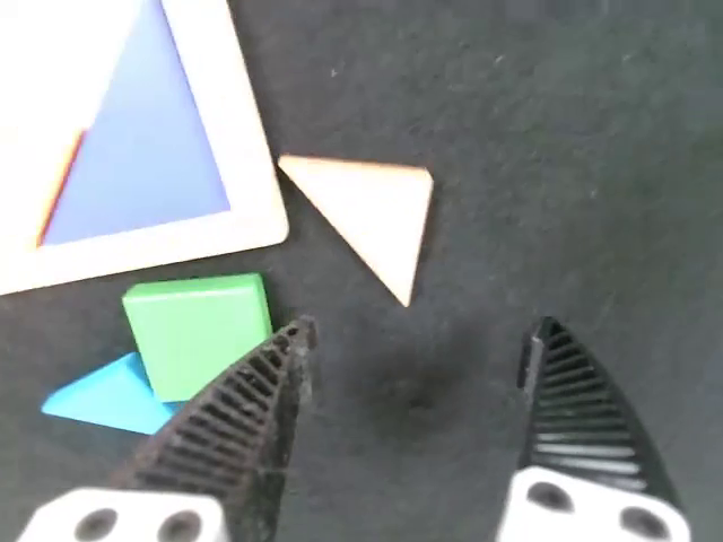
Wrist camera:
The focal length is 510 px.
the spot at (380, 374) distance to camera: 0.158 metres.
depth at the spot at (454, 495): 0.183 metres.
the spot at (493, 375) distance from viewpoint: 0.159 metres.
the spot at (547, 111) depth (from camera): 0.122 metres.
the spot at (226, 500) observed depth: 0.078 metres.
